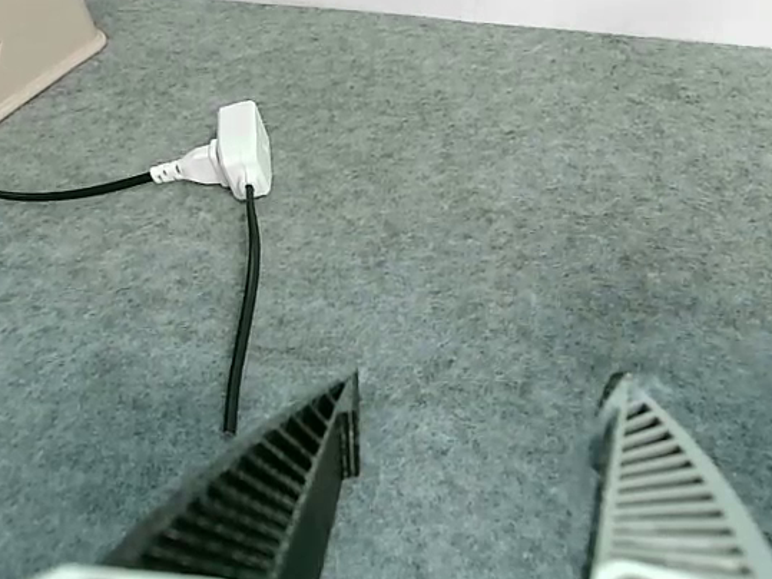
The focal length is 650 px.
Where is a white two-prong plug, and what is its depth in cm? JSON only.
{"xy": [235, 161], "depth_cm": 30.7}
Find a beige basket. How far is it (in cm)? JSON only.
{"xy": [15, 27], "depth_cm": 37.2}
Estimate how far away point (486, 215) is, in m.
0.31
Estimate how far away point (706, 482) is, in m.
0.09
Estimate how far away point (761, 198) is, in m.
0.31
